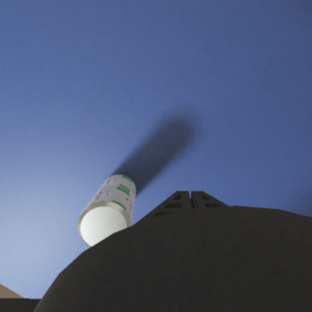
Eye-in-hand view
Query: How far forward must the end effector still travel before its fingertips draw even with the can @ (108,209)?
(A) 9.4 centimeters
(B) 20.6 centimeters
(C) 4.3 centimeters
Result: A
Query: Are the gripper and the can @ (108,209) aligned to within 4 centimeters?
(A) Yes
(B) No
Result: B
